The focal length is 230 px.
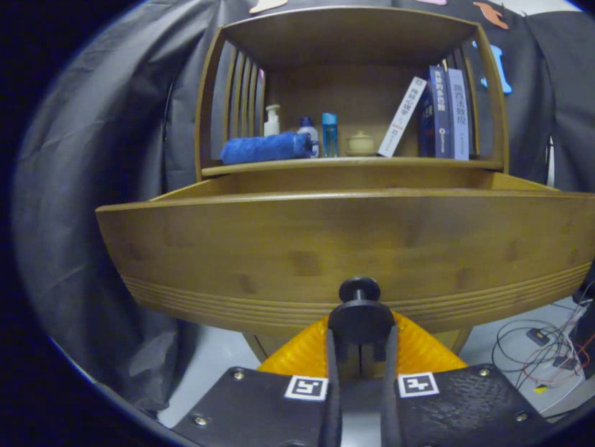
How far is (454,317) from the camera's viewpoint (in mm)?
134

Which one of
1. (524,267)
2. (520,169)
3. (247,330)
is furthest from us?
(520,169)

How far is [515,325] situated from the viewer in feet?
1.62

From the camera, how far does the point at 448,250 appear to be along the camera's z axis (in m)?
0.12

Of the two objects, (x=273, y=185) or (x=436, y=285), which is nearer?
(x=436, y=285)

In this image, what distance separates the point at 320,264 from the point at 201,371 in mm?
672

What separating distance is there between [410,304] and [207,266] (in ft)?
0.49

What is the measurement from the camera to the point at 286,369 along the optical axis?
0.08 meters

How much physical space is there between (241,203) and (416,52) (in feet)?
2.20

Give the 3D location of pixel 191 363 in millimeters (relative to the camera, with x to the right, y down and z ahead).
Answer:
(-367, 468, 536)

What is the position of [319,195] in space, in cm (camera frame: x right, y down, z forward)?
(1.2, -1.8, 13.0)

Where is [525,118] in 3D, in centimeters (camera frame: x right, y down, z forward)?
(85.4, -50.7, 49.8)

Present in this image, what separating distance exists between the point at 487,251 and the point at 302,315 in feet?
0.46

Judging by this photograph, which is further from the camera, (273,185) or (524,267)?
(273,185)

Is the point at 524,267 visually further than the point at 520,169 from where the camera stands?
No

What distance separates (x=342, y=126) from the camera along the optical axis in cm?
63.7

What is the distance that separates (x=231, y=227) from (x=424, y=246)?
121mm

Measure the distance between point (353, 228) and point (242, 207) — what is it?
0.07m

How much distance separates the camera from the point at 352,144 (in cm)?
55.6

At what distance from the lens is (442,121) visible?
1.281ft

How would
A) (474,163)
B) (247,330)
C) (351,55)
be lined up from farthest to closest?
1. (351,55)
2. (474,163)
3. (247,330)

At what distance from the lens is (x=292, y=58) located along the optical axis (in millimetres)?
526

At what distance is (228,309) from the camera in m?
0.17
